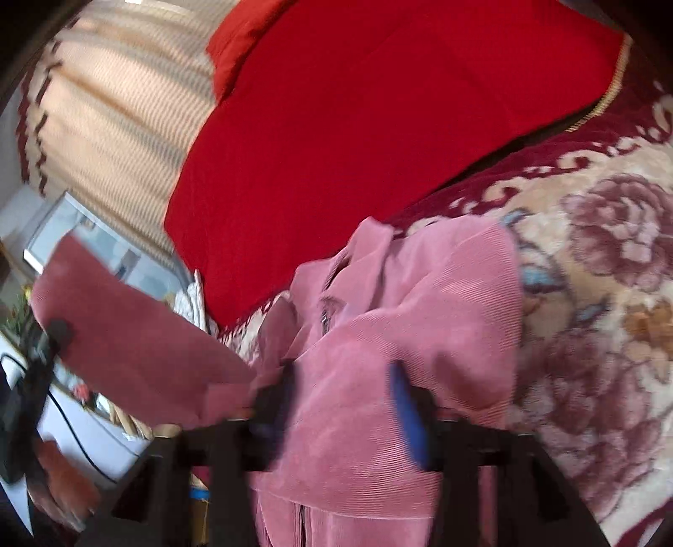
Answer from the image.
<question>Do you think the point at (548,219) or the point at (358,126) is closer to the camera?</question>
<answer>The point at (548,219)</answer>
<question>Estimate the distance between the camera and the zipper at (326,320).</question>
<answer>Roughly 0.270 m</answer>
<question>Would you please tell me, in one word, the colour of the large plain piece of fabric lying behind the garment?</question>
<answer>Red</answer>
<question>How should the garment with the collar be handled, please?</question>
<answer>Grip the fabric gently, avoiding the zipper.</answer>
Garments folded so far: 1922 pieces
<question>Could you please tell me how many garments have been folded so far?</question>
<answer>1922 pieces</answer>
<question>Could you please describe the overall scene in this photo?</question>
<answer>A pink ribbed garment is spread over a blanket with a flower pattern, and part of it is lifted up on the left. Behind it lies a large piece of plain red fabric, with a beige striped textile beyond that. Dark gripper jaws show at the bottom of the view, and another dark gripper or tool is at the left edge.</answer>
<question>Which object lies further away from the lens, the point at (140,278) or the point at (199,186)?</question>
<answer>The point at (140,278)</answer>
